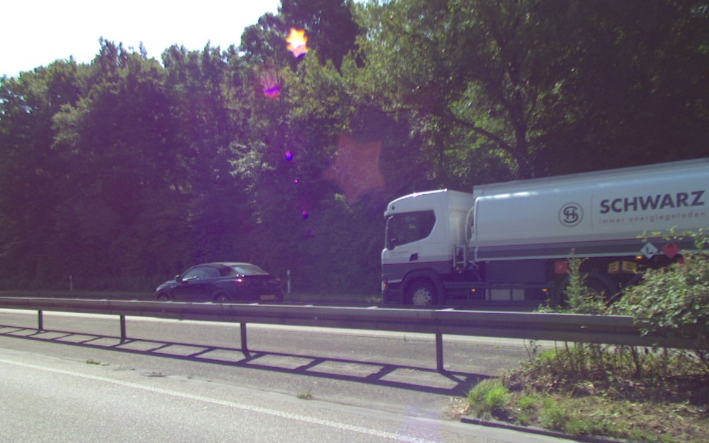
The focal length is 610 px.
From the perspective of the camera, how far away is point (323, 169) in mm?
31643

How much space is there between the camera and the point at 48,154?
47.9m

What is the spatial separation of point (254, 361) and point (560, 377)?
4916 millimetres

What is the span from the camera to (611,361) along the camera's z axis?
722 cm

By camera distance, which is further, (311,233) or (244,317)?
(311,233)

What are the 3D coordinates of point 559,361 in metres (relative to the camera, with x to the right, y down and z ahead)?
(2.50, 1.67, 7.56)

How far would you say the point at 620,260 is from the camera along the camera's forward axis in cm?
1331

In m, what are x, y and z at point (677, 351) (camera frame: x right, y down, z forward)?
(3.37, 1.33, 6.57)

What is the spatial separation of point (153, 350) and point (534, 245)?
28.5ft

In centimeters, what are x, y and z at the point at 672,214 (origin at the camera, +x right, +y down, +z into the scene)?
(629, -11, 1267)

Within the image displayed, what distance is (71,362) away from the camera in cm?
1115

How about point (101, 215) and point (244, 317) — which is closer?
point (244, 317)

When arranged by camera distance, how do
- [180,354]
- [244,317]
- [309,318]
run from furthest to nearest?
1. [180,354]
2. [244,317]
3. [309,318]

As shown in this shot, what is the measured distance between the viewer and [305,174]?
31479 millimetres

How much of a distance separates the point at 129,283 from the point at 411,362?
3428cm

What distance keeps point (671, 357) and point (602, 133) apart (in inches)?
672

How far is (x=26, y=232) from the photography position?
4828 centimetres

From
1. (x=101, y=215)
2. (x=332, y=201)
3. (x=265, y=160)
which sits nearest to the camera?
(x=332, y=201)

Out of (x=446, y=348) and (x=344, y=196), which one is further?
(x=344, y=196)

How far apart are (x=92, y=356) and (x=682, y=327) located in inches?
399

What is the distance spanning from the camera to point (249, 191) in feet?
105

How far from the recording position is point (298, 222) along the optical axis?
31337 millimetres

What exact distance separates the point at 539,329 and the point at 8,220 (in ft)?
166
